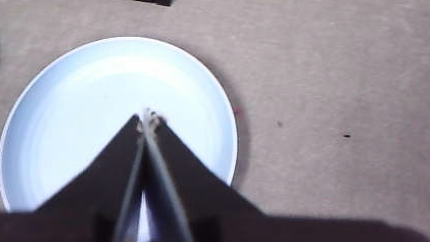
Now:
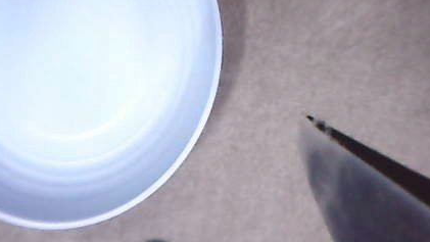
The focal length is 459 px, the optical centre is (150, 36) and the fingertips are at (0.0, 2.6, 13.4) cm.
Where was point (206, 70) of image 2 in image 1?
[224, 170]
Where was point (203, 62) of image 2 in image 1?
[222, 164]
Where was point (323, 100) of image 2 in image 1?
[301, 207]
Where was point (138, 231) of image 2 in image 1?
out of view
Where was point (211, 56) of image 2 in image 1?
[229, 160]
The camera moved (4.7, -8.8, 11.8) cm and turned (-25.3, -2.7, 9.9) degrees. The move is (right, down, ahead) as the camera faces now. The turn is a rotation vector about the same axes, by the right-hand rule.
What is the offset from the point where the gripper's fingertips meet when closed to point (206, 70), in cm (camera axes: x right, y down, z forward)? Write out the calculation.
Same point in image 1: (224, 170)
Lens distortion: small
Without the rotation = (224, 170) rotated by (25.3, 2.7, -9.9) degrees = (249, -52)
Parallax in y = -52 - 70 = -122 px
Pixels from centre = -52 - 36 = -88 px
Depth = (focal length * move down - pixels from centre * move ahead) / parallax = (459 * (-8.8) - (-88) * 11.8) / (-122) = (-4039.2 - (-1038.4)) / (-122) = -3000.8 / (-122) = 24.6 cm
Right of the camera = (x - centre x) * depth / focal length = (206 - 150) * 24.6 / 459 = 3.0 cm
Down from the camera = (y - centre y) * depth / focal length = (70 - 36) * 24.6 / 459 = 1.8 cm
From the fingertips = (right, down, depth) - fingertips = (3.0, 1.8, 24.6) - (0.0, 2.6, 13.4) = (3.0, -0.8, 11.2) cm
Between the fingers? no
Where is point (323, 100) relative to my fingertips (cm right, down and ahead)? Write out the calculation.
Same point in image 1: (301, 207)
Lens distortion: small
Without the rotation = (301, 207) rotated by (25.3, 2.7, -9.9) degrees = (327, -30)
Parallax in y = -30 - 100 = -130 px
Pixels from centre = -30 - 36 = -66 px
Depth = (focal length * move down - pixels from centre * move ahead) / parallax = (459 * (-8.8) - (-66) * 11.8) / (-130) = (-4039.2 - (-778.8)) / (-130) = -3260.4 / (-130) = 25.1 cm
Right of the camera = (x - centre x) * depth / focal length = (323 - 150) * 25.1 / 459 = 9.5 cm
Down from the camera = (y - centre y) * depth / focal length = (100 - 36) * 25.1 / 459 = 3.5 cm
From the fingertips = (right, down, depth) - fingertips = (9.5, 3.5, 25.1) - (0.0, 2.6, 13.4) = (9.5, 0.9, 11.7) cm
Between the fingers? no
